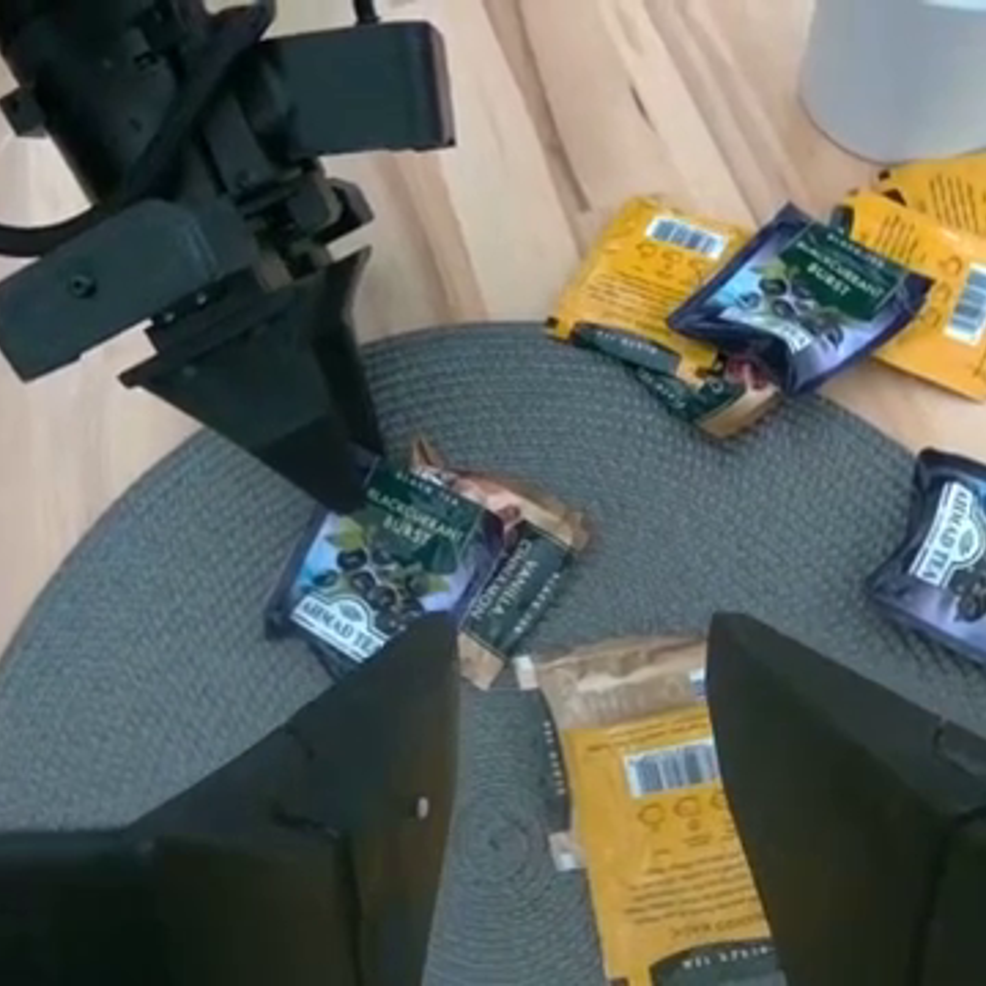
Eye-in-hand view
Operator: Which way is the yellow packet at pixel column 666, row 809 from the hand, and how far along each of the hand's axes? I need it in cm. A rough figure will do. Number only. Use signs: + is right and up and forward.
Robot: (4, -12, 11)
